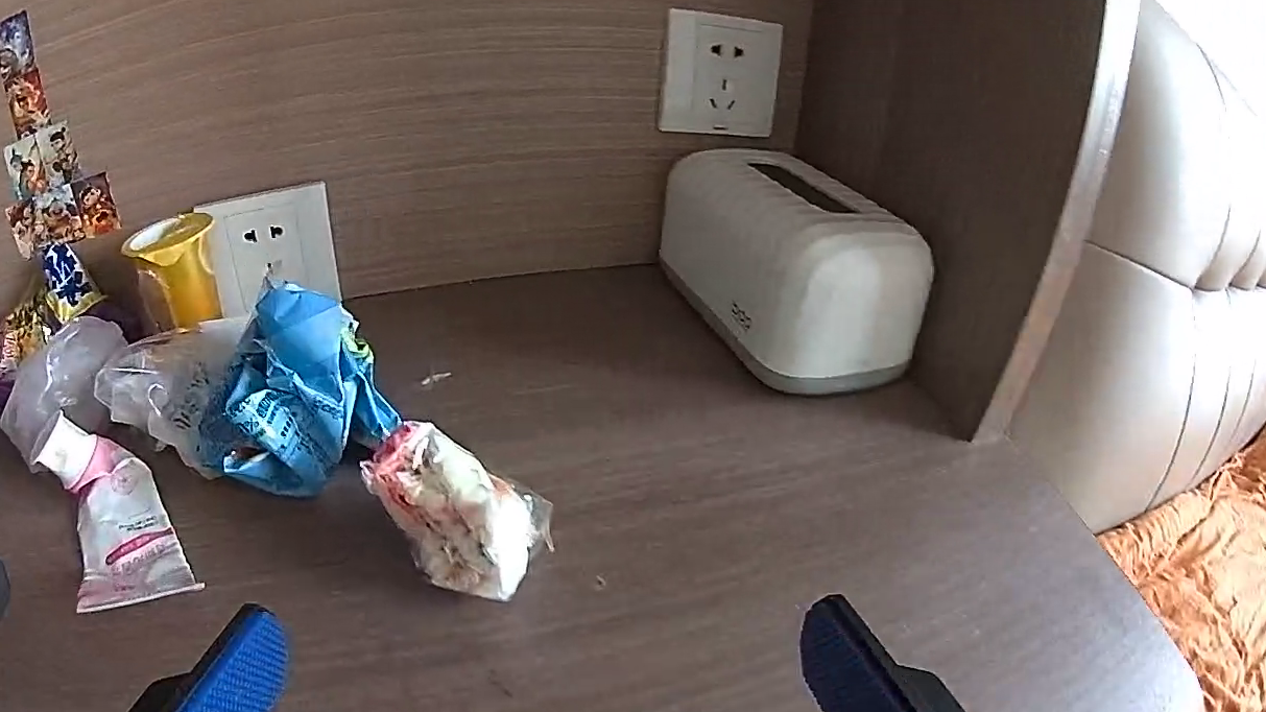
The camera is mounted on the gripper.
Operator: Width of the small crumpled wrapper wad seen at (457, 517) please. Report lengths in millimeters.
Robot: About 43 mm across.
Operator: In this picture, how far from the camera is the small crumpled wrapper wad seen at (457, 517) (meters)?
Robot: The small crumpled wrapper wad seen at (457, 517) sits about 0.212 m away.
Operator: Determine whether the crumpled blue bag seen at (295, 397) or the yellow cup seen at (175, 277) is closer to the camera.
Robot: The crumpled blue bag is closer to the camera.
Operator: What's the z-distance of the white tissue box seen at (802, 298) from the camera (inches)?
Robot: 11.4 in.
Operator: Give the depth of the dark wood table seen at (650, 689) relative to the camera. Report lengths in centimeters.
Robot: Roughly 20.4 cm.
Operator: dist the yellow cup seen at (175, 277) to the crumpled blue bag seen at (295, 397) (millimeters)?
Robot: Estimated: 136 mm.
